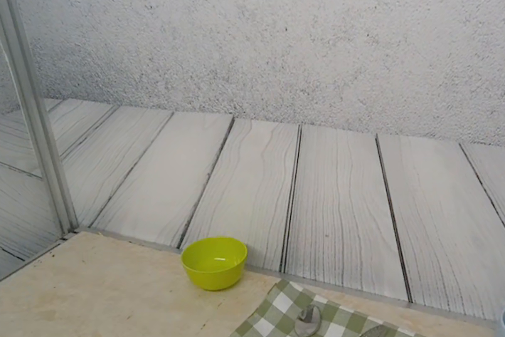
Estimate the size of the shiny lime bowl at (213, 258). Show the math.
Actual size: about 10.1 cm
Opposite edges: (182, 263), (244, 263)
Size in the image = 244 - 182 = 62 px
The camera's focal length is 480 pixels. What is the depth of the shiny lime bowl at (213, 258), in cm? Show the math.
Depth = focal length * actual size / size in the image = 480 * 10.1 / 62 = 78.2 cm
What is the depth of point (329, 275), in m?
0.783
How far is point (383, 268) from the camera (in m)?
0.740
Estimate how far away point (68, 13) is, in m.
0.800
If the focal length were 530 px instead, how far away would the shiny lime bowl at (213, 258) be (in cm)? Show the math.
Depth = focal length * actual size / size in the image = 530 * 10.1 / 62 = 86.3 cm
